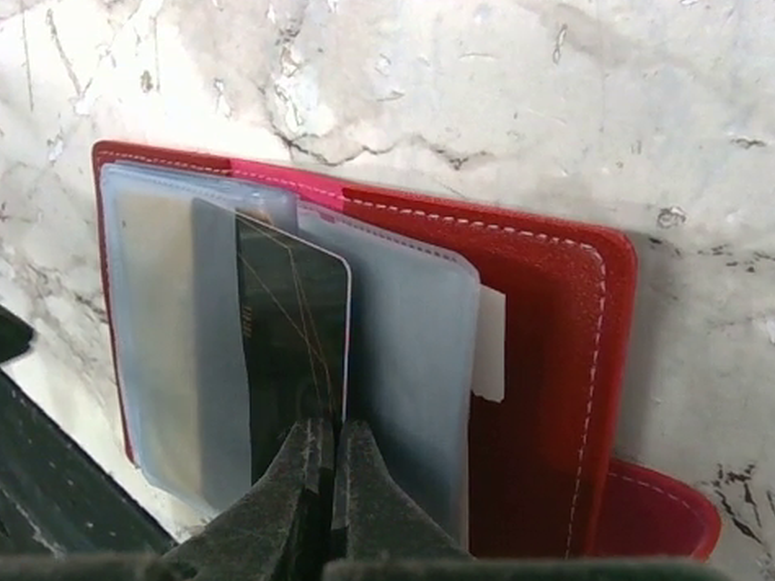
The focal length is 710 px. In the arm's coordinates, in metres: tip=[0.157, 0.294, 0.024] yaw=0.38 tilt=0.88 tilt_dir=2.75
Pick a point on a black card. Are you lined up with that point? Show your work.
Black card: pixel (294, 317)
Going straight down, the gripper lands at: (383, 414)
Gap right in the picture ≈ -0.013 m
Gap up in the picture ≈ 0.024 m
Picture right, in the arm's axes = (cos(yaw), sin(yaw)) = (cos(0.38), sin(0.38)) = (0.929, 0.371)
Picture up, in the arm's axes = (-sin(yaw), cos(yaw)) = (-0.371, 0.929)
Move = gap right × picture right + gap up × picture up = -0.013 × (0.929, 0.371) + 0.024 × (-0.371, 0.929) = (-0.021, 0.017) m
New position = tip + move = (0.157, 0.294) + (-0.021, 0.017) = (0.136, 0.311) m
Distance to move = √((-0.021)² + 0.017²) = 0.027 m
Lined up (within 0.02 m)? 0.027 ≥ 0.02, so no
